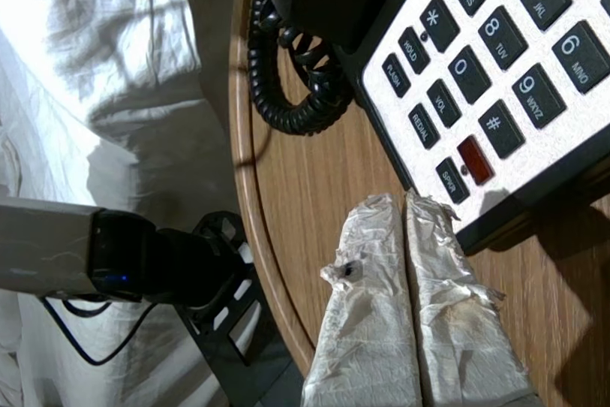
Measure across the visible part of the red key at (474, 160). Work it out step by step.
Physical span: about 1.5 cm
Endpoints: (463, 141), (486, 181)
Span in the image = sqrt((486 - 463)^2 + (181 - 141)^2) = 46 px
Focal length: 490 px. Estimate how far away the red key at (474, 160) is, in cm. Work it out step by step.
Distance = focal length * physical span / span in the image = 490 * 1.5 / 46 = 16.0 cm
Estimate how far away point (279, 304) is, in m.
0.32
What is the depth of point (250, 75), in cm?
28.8
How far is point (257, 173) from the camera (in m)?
0.33
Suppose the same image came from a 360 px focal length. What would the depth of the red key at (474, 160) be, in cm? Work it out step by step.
Distance = focal length * physical span / span in the image = 360 * 1.5 / 46 = 11.7 cm
